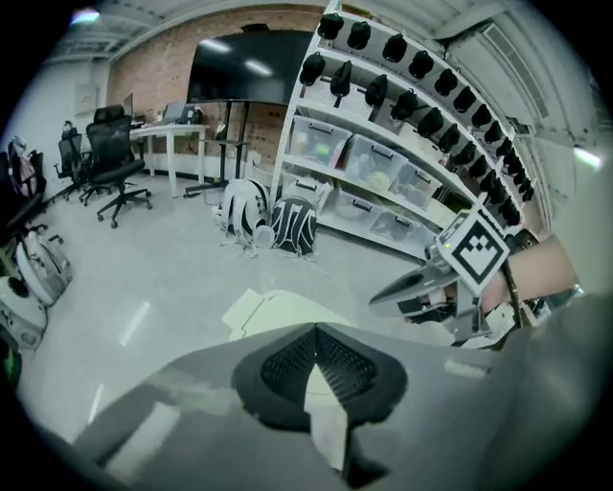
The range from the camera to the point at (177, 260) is 72.6cm.
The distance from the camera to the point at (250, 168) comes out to 159.1cm.
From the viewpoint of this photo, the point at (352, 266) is 117.1cm away.
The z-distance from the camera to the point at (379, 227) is 131.1cm.
